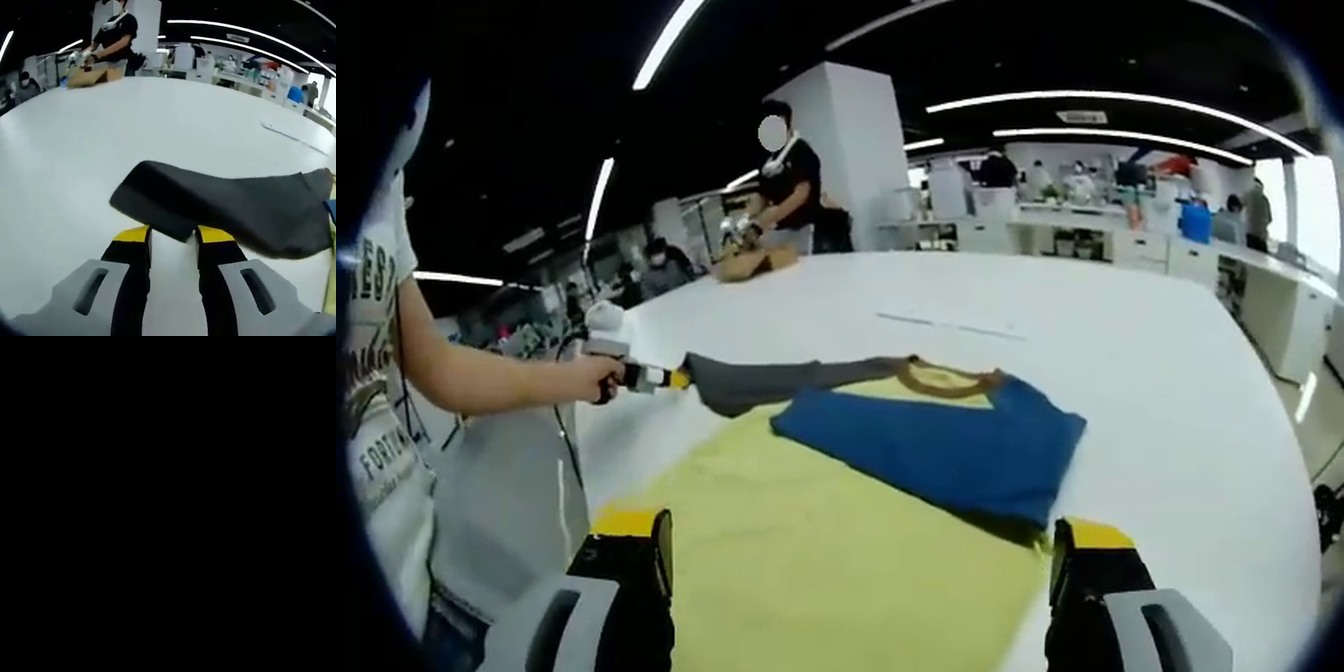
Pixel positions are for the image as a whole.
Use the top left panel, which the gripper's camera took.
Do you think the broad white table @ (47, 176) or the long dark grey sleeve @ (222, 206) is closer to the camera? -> the long dark grey sleeve
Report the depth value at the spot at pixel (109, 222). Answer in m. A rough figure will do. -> approx. 0.13 m
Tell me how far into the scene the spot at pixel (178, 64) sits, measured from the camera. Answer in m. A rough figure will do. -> approx. 1.92 m
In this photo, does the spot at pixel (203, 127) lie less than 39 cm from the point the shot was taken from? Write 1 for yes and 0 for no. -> 1
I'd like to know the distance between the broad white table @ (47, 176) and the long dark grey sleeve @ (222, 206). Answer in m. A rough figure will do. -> approx. 0.24 m
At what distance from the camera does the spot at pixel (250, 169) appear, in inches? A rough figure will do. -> approx. 8 in
